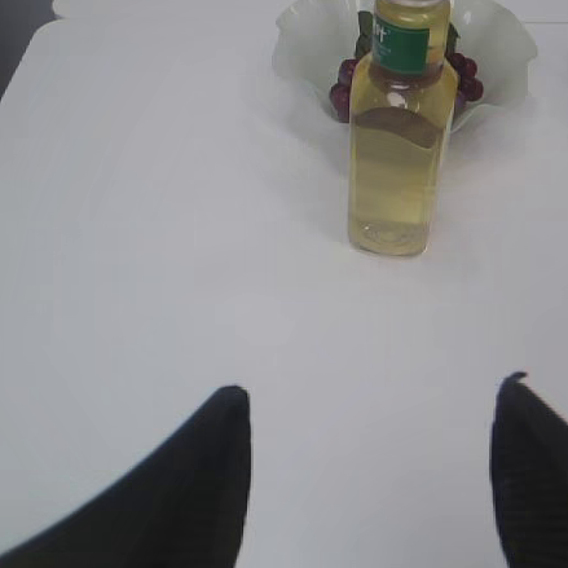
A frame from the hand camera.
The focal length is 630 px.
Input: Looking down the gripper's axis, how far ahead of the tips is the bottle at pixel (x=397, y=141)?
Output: 10.5 inches from the fingertips.
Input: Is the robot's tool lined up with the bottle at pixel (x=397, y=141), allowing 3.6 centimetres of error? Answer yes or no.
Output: Yes
